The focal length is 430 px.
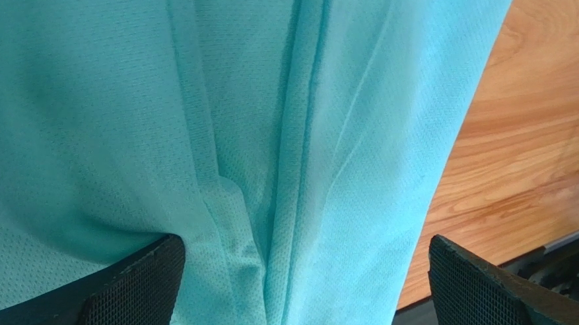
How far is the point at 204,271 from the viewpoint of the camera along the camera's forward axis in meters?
0.151

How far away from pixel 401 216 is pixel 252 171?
0.074 meters

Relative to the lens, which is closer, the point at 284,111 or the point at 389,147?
the point at 284,111

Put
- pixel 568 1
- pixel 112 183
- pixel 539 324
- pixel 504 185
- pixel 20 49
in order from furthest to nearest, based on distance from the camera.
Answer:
1. pixel 504 185
2. pixel 568 1
3. pixel 112 183
4. pixel 20 49
5. pixel 539 324

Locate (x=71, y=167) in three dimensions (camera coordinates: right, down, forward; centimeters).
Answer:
(-6.0, 0.2, 12.0)

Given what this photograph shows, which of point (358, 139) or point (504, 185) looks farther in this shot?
point (504, 185)

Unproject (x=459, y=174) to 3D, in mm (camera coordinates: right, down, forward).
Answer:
(89, 6, 220)

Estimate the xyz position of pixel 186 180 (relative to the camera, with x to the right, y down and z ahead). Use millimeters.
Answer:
(-32, 6, 134)

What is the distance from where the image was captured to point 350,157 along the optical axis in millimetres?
156

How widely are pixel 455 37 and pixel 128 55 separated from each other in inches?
4.47

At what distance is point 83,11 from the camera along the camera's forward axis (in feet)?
0.342

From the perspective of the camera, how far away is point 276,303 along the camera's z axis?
0.167 meters

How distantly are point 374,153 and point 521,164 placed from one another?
0.136 m

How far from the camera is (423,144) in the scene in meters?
0.173

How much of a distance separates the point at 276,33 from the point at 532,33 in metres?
0.131

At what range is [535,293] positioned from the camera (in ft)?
0.298

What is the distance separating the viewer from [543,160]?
0.258 m

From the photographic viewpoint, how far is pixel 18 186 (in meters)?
0.115

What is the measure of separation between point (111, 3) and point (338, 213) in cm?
10.3

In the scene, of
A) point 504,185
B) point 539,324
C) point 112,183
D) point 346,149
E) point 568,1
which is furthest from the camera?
point 504,185

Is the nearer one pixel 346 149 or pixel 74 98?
pixel 74 98

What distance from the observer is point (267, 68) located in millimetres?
135

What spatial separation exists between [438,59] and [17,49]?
13.1cm
